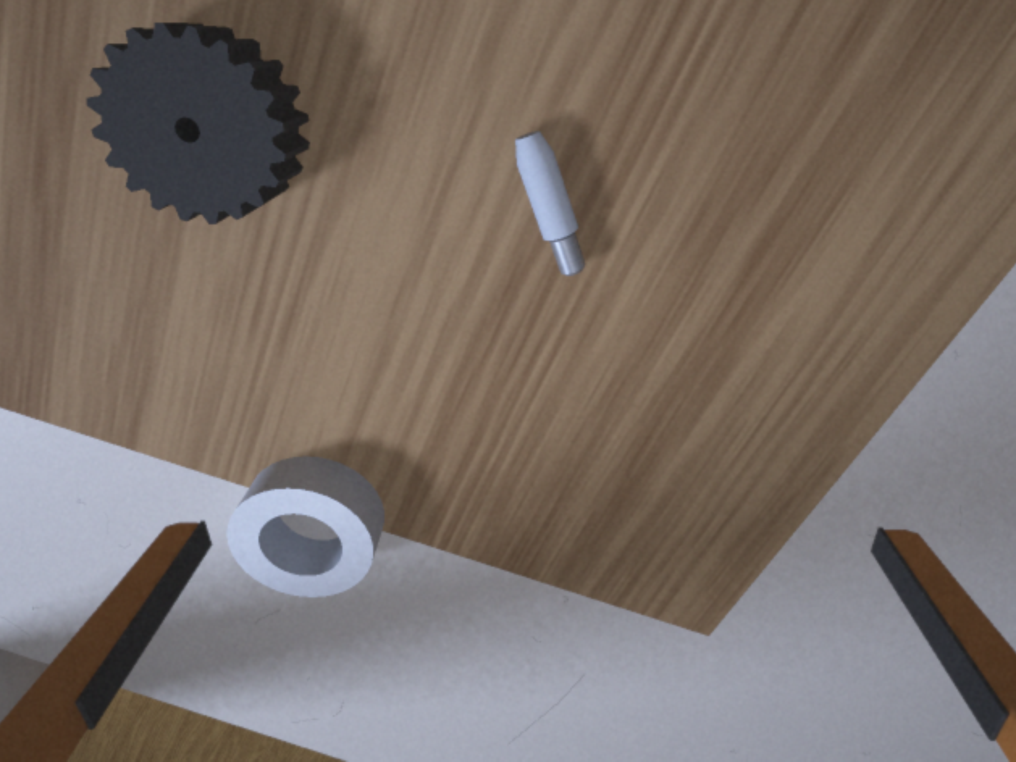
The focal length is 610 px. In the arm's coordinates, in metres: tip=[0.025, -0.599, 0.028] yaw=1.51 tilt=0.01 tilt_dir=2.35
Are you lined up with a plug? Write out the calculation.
Plug: at (549, 200)
Going straight down, the gripper lands at: (539, 269)
Offset right in the image ≈ 0.003 m
Offset up in the image ≈ 0.027 m
Image right, in the arm's axes = (cos(yaw), sin(yaw)) = (cos(1.51), sin(1.51)) = (0.061, 0.998)
Image up, in the arm's axes = (-sin(yaw), cos(yaw)) = (-0.998, 0.061)
Move = offset right × image right + offset up × image up = 0.003 × (0.061, 0.998) + 0.027 × (-0.998, 0.061) = (-0.027, 0.005) m
Target = tip + move = (0.025, -0.599) + (-0.027, 0.005) = (-0.002, -0.594) m
Length of the move = √((-0.027)² + 0.005²) = 0.027 m
Lined up (within 0.02 m)? 0.027 ≥ 0.02, so no
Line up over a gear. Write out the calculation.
Gear: at (223, 107)
Going straight down, the gripper lands at: (539, 269)
Offset right in the image ≈ -0.085 m
Offset up in the image ≈ 0.054 m
Image right, in the arm's axes = (cos(yaw), sin(yaw)) = (cos(1.51), sin(1.51)) = (0.061, 0.998)
Image up, in the arm's axes = (-sin(yaw), cos(yaw)) = (-0.998, 0.061)
Move = offset right × image right + offset up × image up = -0.085 × (0.061, 0.998) + 0.054 × (-0.998, 0.061) = (-0.059, -0.082) m
Target = tip + move = (0.025, -0.599) + (-0.059, -0.082) = (-0.034, -0.681) m
Length of the move = √((-0.059)² + (-0.082)²) = 0.101 m
Already lined up (within 0.02 m)? 0.101 ≥ 0.02, so no
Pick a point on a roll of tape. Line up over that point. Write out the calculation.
Roll of tape: at (298, 552)
Going straight down, the gripper lands at: (539, 269)
Offset right in the image ≈ -0.099 m
Offset up in the image ≈ -0.120 m
Image right, in the arm's axes = (cos(yaw), sin(yaw)) = (cos(1.51), sin(1.51)) = (0.061, 0.998)
Image up, in the arm's axes = (-sin(yaw), cos(yaw)) = (-0.998, 0.061)
Move = offset right × image right + offset up × image up = -0.099 × (0.061, 0.998) + (-0.120) × (-0.998, 0.061) = (0.114, -0.106) m
Target = tip + move = (0.025, -0.599) + (0.114, -0.106) = (0.139, -0.705) m
Length of the move = √(0.114² + (-0.106)²) = 0.156 m
Already lined up (within 0.02 m)? 0.156 ≥ 0.02, so no
